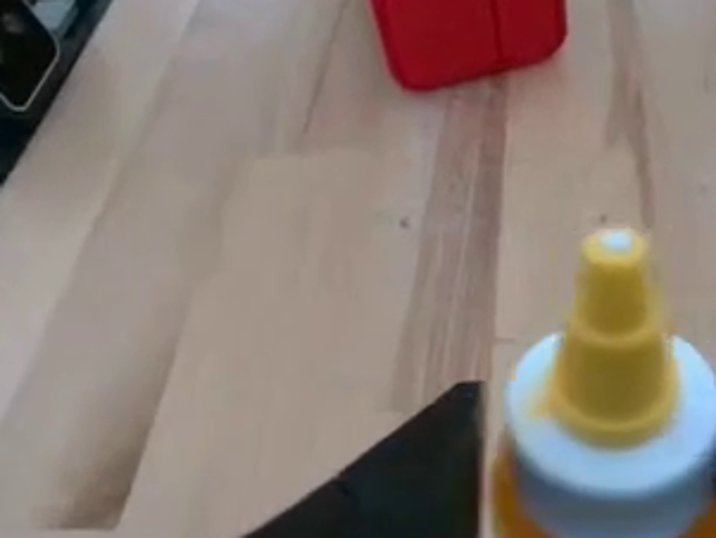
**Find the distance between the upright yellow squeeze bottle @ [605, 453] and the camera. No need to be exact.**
0.09 meters, roughly.

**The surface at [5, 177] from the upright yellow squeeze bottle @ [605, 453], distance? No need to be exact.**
0.29 meters or so.

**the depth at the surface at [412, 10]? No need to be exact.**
0.26 meters or so.

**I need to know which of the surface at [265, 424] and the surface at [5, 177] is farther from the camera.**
the surface at [5, 177]

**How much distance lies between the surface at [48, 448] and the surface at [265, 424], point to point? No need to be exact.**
About 0.06 meters, straight-line.

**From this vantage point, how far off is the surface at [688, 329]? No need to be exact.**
0.20 meters from the camera.

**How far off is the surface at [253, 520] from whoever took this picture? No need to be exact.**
0.20 meters or so.

